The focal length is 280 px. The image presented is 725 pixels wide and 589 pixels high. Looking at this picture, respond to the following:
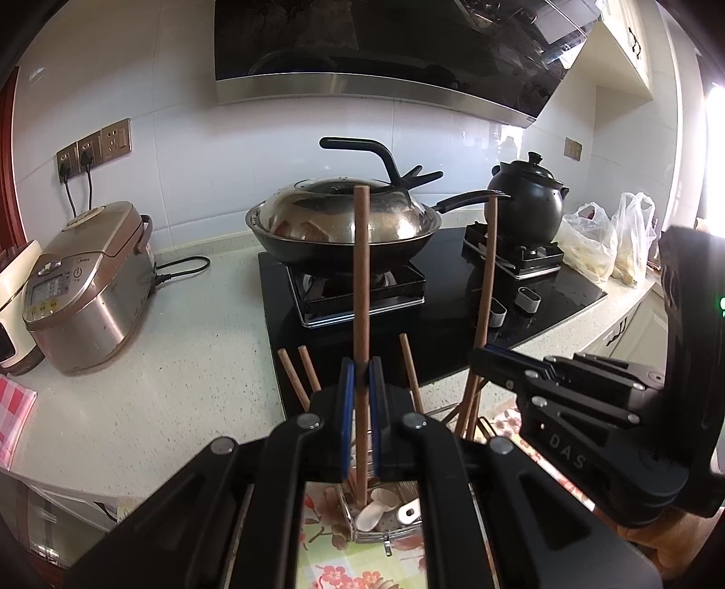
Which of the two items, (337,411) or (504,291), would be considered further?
(504,291)

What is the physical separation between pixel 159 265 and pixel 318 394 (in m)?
0.714

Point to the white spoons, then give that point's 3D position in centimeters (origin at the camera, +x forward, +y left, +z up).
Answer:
(372, 517), at (16.8, -0.9, -17.0)

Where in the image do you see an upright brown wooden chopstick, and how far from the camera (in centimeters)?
(361, 272), 12.1 centimeters

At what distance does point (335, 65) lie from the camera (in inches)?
16.15

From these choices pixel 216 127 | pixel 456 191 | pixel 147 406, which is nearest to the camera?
pixel 147 406

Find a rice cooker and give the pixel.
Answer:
(86, 281)

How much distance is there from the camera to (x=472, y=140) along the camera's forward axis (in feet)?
2.407

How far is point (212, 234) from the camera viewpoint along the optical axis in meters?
0.632

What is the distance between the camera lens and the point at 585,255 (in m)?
0.590

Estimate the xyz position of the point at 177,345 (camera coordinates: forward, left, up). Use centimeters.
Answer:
(37.9, 29.9, -7.6)

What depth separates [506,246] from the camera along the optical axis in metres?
0.585

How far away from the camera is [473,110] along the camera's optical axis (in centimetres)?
60.6

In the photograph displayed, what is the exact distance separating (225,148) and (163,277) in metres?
0.327

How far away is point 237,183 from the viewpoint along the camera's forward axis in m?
0.589

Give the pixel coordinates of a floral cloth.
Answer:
(335,576)

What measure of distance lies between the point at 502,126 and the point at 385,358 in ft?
2.905

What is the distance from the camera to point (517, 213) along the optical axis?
1.760ft

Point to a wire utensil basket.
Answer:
(385,538)

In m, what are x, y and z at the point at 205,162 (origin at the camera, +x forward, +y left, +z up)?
(0.526, 0.368, 0.321)

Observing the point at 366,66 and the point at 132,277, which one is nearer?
the point at 132,277

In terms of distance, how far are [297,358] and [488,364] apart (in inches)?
10.78
